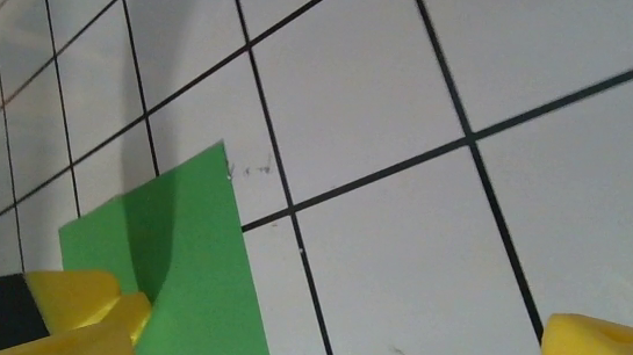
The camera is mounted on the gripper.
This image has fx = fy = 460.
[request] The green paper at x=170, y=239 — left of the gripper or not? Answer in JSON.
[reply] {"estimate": true}
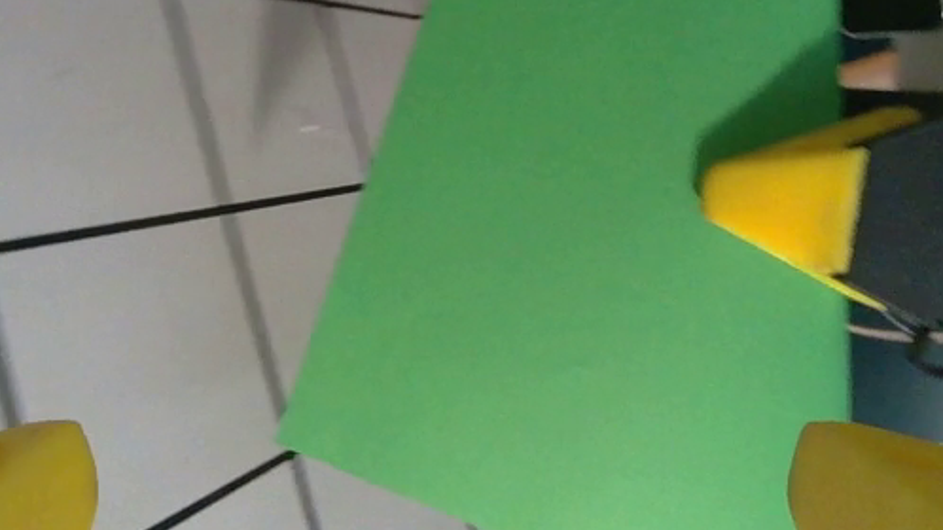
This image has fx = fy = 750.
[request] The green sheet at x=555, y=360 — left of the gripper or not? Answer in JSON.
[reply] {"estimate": false}
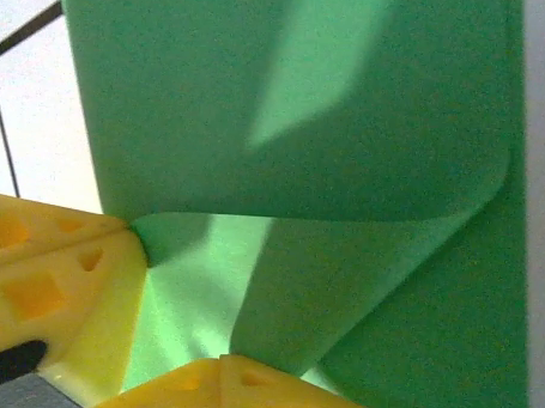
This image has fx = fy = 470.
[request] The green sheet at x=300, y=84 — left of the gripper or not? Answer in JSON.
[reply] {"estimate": false}
